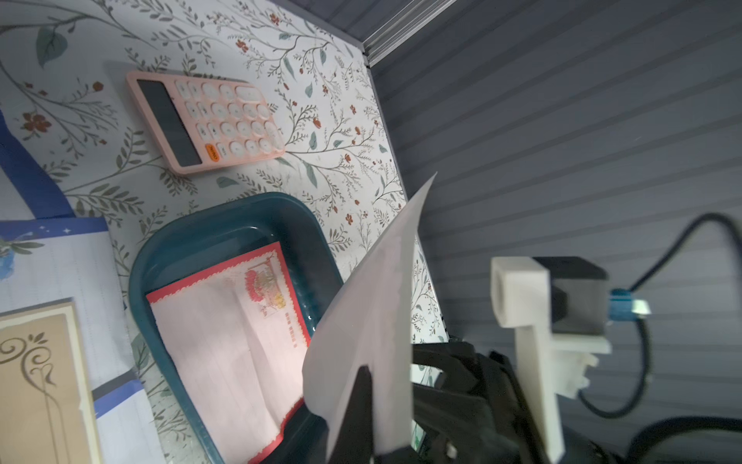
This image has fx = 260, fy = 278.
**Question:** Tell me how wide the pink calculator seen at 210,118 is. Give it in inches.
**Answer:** It's about 3.5 inches across.

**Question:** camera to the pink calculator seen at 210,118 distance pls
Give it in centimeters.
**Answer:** 26.1 centimeters, roughly.

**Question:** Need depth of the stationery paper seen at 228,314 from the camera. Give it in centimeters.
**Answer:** The depth is 24.6 centimeters.

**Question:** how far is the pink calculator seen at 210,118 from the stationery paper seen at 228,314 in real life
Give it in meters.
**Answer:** I get 0.182 meters.

